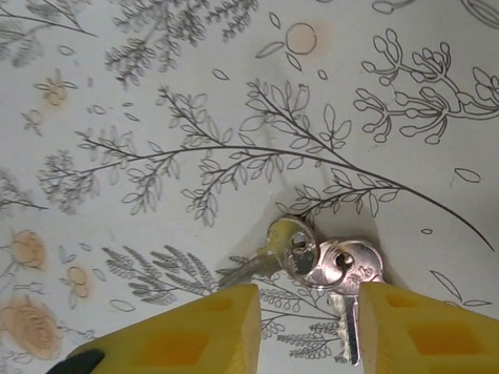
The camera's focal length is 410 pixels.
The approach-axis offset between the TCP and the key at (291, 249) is 32mm.
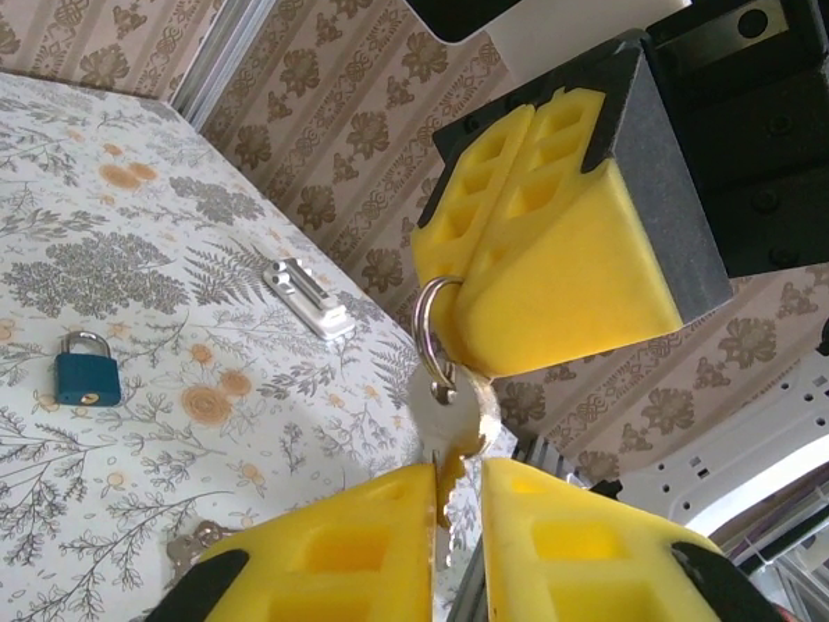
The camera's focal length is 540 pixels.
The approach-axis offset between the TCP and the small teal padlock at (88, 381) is 227mm.
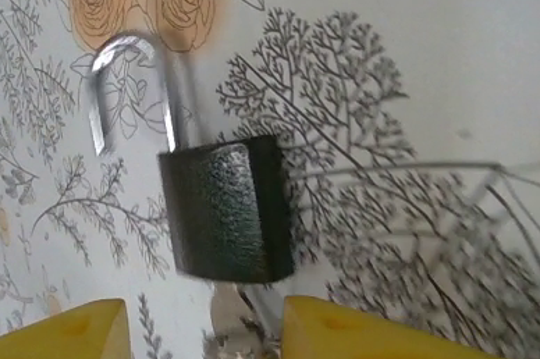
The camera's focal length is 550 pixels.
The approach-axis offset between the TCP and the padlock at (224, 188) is 22mm.
